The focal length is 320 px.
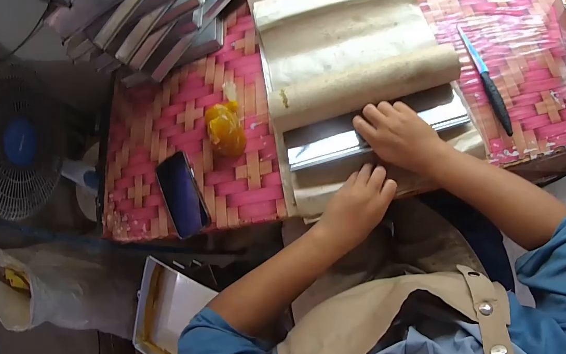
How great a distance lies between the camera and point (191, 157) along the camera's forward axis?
56.8 cm

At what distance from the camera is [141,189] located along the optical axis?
1.950ft

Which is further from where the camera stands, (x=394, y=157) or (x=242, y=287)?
(x=394, y=157)

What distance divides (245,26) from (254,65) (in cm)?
10.9

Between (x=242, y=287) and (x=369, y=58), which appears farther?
(x=369, y=58)

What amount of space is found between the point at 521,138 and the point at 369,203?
275mm

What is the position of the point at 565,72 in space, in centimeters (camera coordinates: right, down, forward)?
(50.6, -18.1, 38.4)

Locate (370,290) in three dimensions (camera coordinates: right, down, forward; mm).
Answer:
(92, 130, 335)

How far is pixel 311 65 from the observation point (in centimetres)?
52.9

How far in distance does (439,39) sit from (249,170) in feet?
1.31

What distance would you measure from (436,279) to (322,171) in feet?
0.82

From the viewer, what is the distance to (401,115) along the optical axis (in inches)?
16.16

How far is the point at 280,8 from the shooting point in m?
0.52

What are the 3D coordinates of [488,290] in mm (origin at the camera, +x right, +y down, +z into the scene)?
(195, 122, 256)

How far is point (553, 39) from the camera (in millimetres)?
399

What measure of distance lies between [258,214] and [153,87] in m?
0.38

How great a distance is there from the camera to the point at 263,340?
0.40 m

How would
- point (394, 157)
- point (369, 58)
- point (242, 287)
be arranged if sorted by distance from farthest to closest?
point (369, 58) > point (394, 157) > point (242, 287)

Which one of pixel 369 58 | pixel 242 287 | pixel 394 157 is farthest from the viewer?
pixel 369 58

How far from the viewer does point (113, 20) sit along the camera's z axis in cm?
42.1

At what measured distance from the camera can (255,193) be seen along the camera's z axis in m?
0.51

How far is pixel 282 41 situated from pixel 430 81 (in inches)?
10.76
